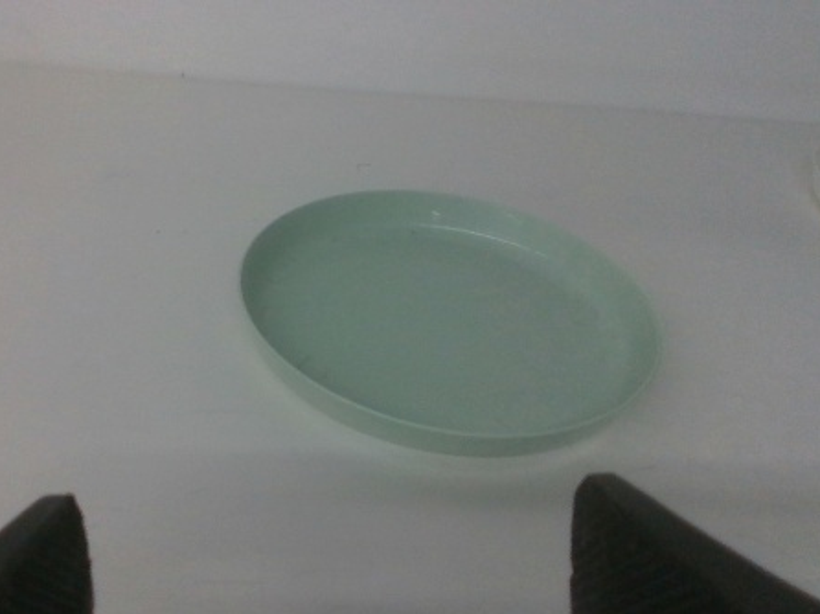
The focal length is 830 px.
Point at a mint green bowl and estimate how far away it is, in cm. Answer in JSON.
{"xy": [456, 329], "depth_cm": 37.5}
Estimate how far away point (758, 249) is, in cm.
46.8
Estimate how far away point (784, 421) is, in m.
0.346
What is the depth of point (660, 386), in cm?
35.9
